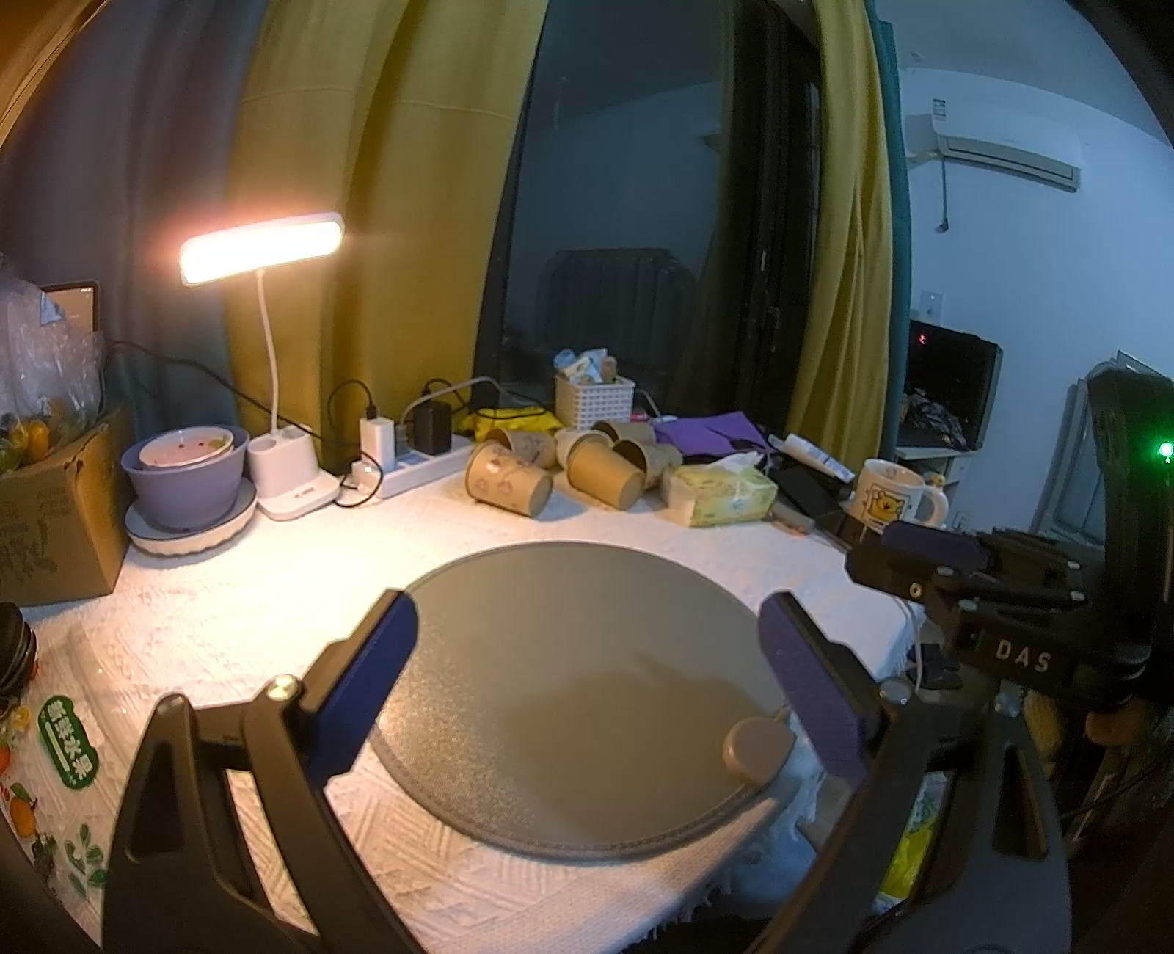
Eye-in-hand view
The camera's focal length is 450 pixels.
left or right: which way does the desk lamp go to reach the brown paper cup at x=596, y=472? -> right
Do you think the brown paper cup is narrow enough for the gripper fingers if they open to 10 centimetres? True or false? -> true
